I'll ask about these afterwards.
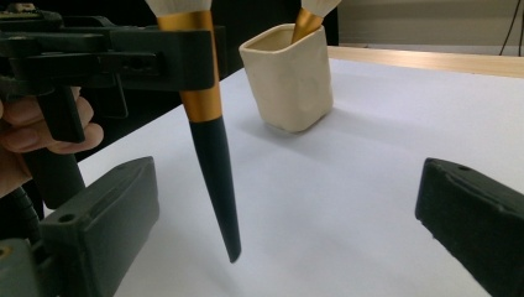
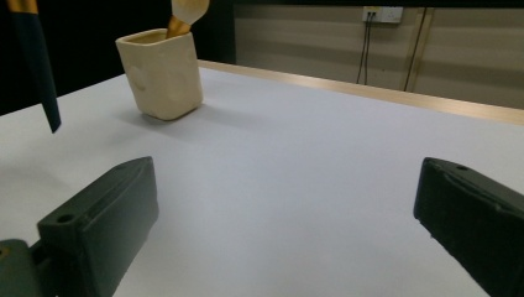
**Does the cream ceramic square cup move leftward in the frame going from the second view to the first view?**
no

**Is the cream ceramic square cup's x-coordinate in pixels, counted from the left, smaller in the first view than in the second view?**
no

